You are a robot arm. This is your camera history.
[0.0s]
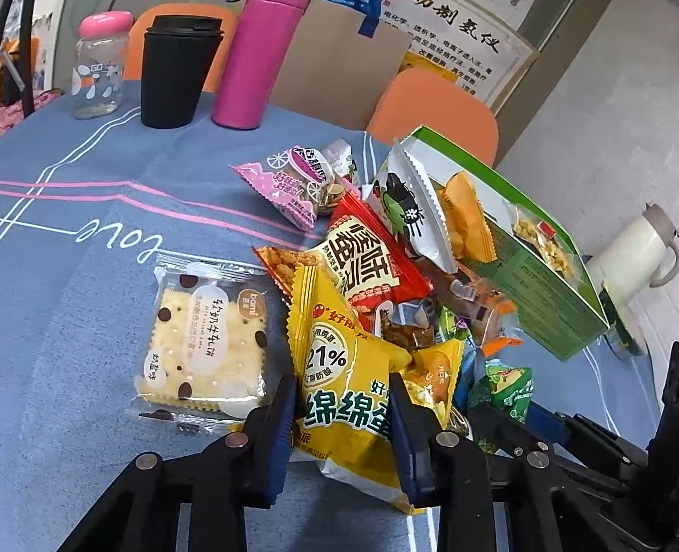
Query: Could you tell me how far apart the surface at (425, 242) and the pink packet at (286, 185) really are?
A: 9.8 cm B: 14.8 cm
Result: A
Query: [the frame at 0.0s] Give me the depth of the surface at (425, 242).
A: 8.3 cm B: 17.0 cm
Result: B
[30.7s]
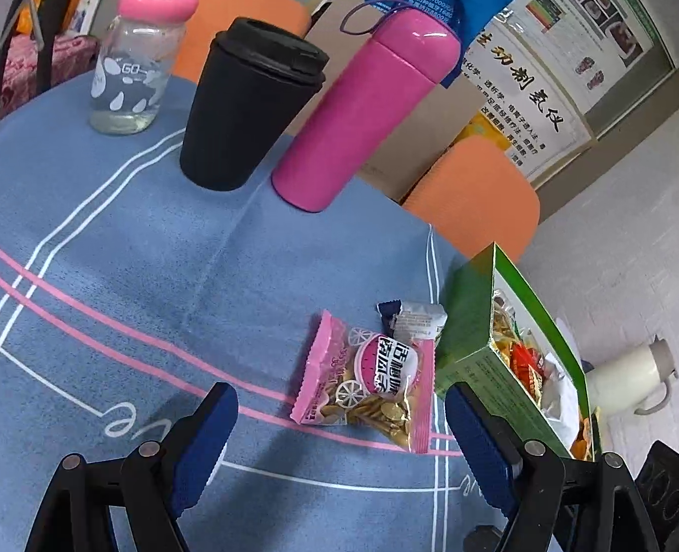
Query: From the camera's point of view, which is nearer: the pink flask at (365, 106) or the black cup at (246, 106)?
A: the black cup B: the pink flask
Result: A
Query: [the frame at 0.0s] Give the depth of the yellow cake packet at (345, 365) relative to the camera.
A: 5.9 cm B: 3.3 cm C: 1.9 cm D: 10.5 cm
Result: D
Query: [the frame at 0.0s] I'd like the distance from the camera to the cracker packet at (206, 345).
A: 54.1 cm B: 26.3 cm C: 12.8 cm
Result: C
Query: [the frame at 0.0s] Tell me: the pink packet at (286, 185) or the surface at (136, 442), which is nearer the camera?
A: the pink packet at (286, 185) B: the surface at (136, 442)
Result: B
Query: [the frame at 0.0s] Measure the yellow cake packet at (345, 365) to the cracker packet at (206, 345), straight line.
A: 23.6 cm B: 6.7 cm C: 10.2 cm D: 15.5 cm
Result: B
